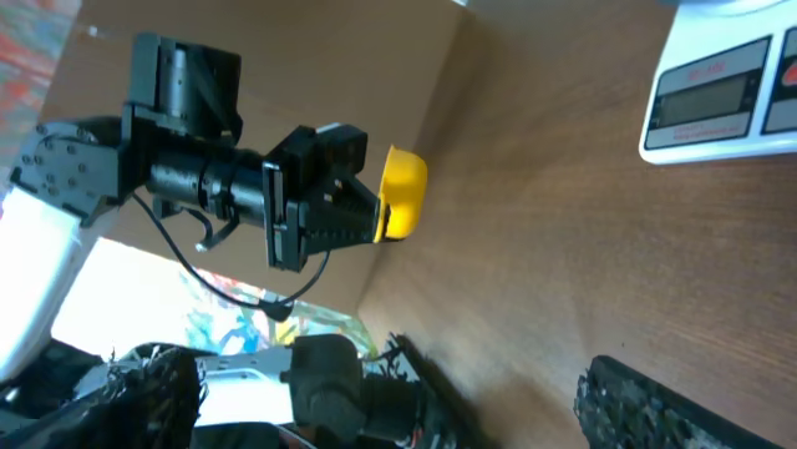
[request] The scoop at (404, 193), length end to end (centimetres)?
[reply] around 6.2 cm
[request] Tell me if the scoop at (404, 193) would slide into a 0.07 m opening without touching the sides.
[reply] yes
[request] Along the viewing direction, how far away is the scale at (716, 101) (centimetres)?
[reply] around 23.5 cm
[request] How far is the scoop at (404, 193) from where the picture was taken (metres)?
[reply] around 0.271 m
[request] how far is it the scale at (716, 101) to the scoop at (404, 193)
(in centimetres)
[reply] around 19.3 cm
